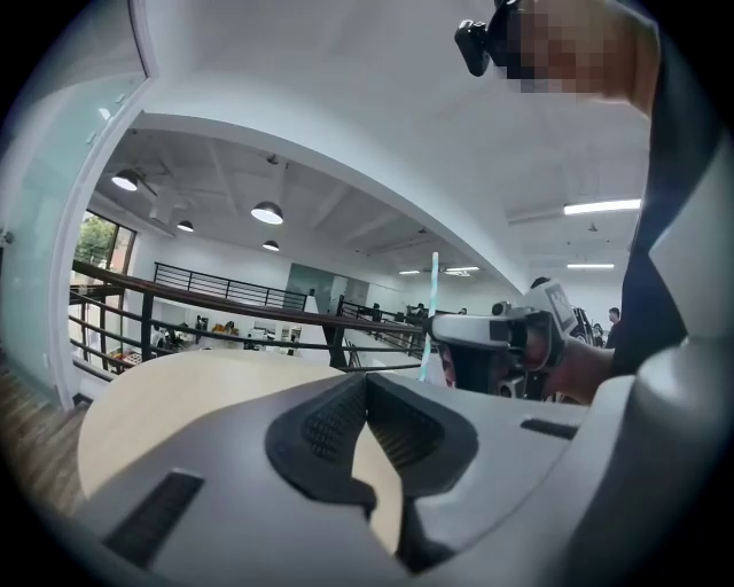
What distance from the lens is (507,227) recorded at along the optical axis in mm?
3202

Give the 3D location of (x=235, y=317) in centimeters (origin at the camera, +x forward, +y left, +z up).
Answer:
(646.4, 566.4, -116.4)

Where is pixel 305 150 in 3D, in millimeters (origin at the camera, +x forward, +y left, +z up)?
(1046, 448, 1045)

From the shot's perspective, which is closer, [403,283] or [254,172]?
[254,172]

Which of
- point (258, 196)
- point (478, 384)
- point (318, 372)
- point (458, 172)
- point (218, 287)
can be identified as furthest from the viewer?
point (218, 287)

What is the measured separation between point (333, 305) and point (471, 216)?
6273 mm

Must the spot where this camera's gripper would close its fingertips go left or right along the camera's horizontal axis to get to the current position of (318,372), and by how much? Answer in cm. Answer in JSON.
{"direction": "left", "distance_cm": 26.3}

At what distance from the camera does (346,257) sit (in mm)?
7309

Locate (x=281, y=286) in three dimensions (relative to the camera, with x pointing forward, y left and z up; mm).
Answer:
(6252, 3230, 167)

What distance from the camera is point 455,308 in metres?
6.280

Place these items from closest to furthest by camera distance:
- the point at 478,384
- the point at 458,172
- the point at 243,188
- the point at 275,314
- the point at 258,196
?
the point at 478,384 < the point at 275,314 < the point at 458,172 < the point at 243,188 < the point at 258,196

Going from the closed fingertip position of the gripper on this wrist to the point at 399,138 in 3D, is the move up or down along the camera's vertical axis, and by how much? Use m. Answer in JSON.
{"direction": "up", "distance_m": 1.685}

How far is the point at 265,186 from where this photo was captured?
365.9cm

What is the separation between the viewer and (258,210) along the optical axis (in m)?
2.261

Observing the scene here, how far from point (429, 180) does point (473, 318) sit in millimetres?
2122

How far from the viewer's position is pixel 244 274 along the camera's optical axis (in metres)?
5.521

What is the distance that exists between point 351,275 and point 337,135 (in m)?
6.423

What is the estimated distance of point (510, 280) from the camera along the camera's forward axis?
3.369 meters

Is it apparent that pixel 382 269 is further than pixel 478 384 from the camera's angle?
Yes

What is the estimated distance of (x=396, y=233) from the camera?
526.3cm

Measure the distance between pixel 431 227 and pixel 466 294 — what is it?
17.407 ft

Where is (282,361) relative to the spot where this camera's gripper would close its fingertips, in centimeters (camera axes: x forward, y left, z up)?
(75.9, 47.0, -34.5)

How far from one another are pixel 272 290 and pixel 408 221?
5.363 metres

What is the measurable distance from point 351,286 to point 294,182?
4797mm

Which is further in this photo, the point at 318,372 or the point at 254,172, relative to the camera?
the point at 254,172

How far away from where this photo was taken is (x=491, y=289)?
556.5 centimetres

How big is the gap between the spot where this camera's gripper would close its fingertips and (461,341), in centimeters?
7.9
